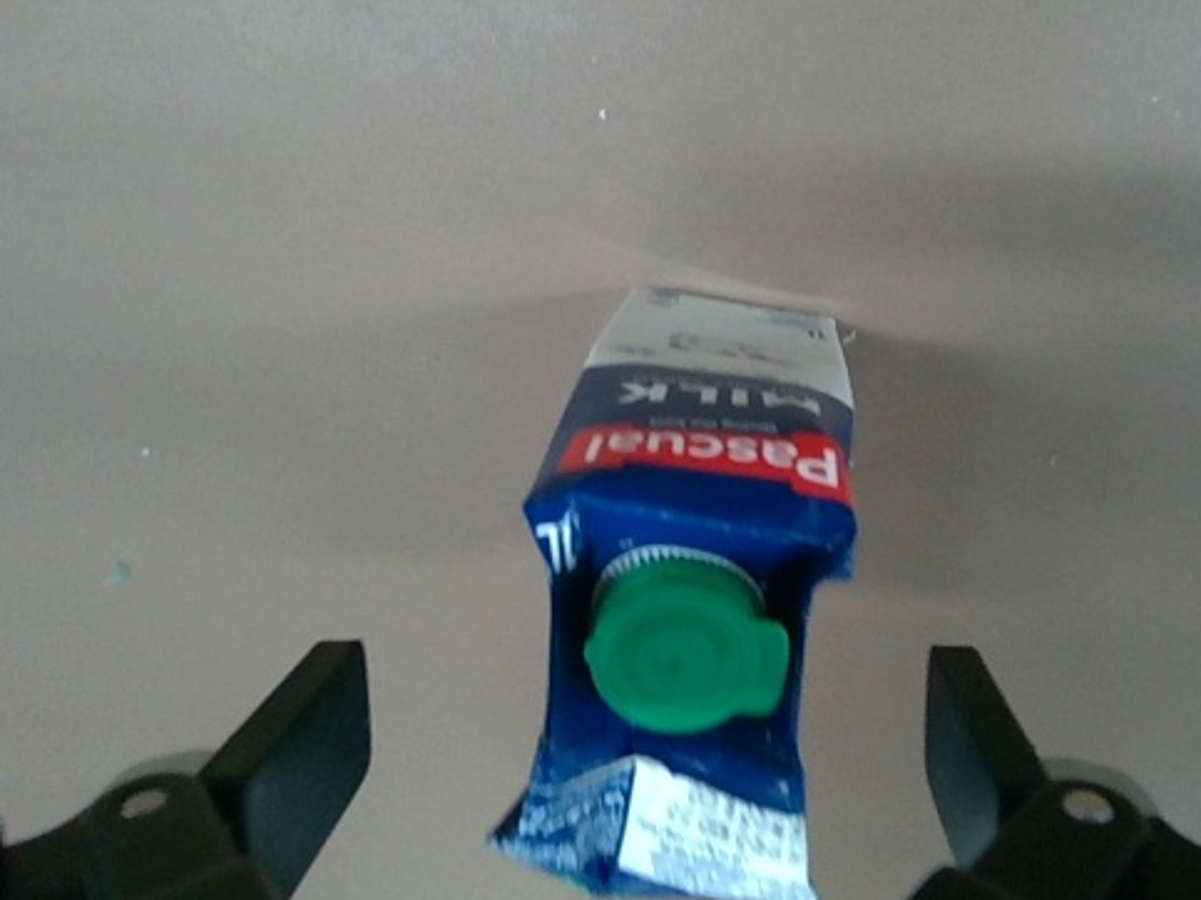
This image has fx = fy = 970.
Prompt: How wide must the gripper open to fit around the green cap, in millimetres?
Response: 36 millimeters

